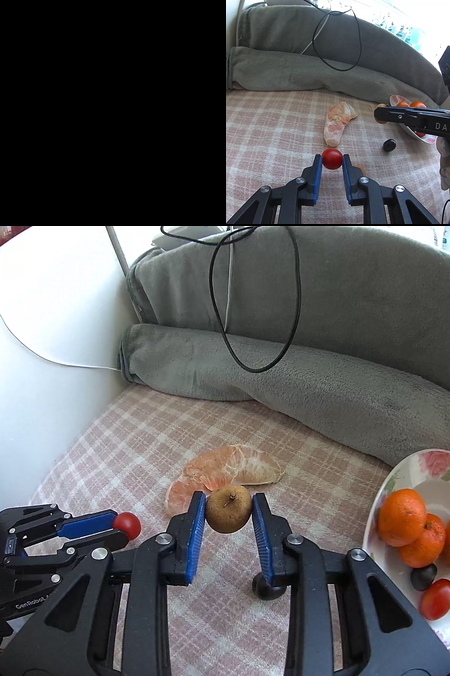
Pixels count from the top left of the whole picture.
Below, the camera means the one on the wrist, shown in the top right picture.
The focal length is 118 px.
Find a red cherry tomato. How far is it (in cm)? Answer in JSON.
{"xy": [332, 161], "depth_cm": 12.2}
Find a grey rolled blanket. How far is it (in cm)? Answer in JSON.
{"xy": [300, 73], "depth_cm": 22.5}
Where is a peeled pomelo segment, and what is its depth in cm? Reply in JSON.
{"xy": [337, 123], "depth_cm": 18.6}
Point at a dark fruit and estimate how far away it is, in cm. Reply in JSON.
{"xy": [389, 145], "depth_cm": 18.6}
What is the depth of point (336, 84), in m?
0.253
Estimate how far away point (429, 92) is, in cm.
33.9
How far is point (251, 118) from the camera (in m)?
0.164
